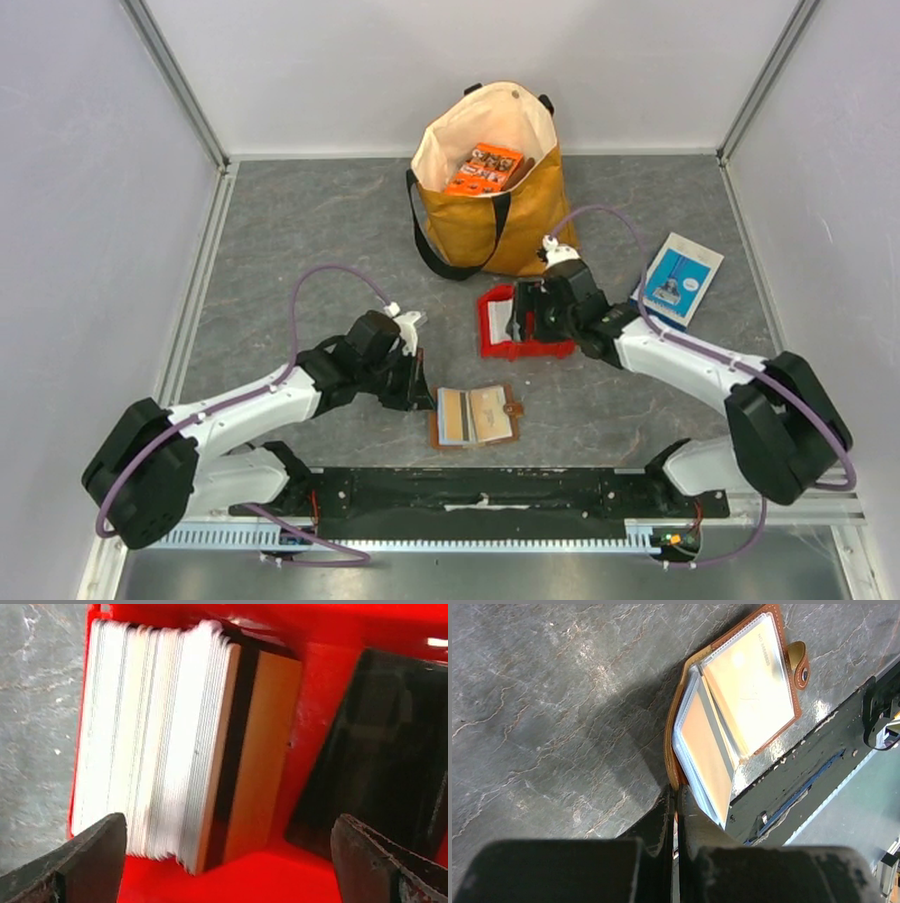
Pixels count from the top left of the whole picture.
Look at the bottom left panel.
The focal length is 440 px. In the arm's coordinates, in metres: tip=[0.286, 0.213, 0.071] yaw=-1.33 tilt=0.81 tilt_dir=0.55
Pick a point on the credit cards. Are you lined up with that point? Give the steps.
Credit cards: pixel (164, 749)
Spot straight below the gripper: (248, 807)
Gap right in the image ≈ -0.025 m
Gap up in the image ≈ 0.026 m
Image right, in the arm's axes = (cos(yaw), sin(yaw)) = (cos(-1.33), sin(-1.33)) = (0.238, -0.971)
Image up, in the arm's axes = (-sin(yaw), cos(yaw)) = (0.971, 0.238)
Move = gap right * image right + gap up * image up = -0.025 * (0.238, -0.971) + 0.026 * (0.971, 0.238) = (0.019, 0.030) m
New position = tip + move = (0.286, 0.213) + (0.019, 0.030) = (0.305, 0.243) m
Length of the move = sqrt(0.019^2 + 0.030^2) = 0.036 m
Lined up (within 0.02 m)? 0.036 >= 0.02, so no
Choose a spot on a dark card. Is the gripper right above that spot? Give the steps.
Dark card: pixel (392, 754)
Spot straight below the gripper: (248, 807)
Gap right in the image ≈ 0.054 m
Gap up in the image ≈ 0.021 m
Image right, in the arm's axes = (cos(yaw), sin(yaw)) = (cos(-1.33), sin(-1.33)) = (0.238, -0.971)
Image up, in the arm's axes = (-sin(yaw), cos(yaw)) = (0.971, 0.238)
Move = gap right * image right + gap up * image up = 0.054 * (0.238, -0.971) + 0.021 * (0.971, 0.238) = (0.033, -0.047) m
New position = tip + move = (0.286, 0.213) + (0.033, -0.047) = (0.319, 0.166) m
Length of the move = sqrt(0.033^2 + (-0.047)^2) = 0.057 m
Lined up (within 0.02 m)? 0.057 >= 0.02, so no
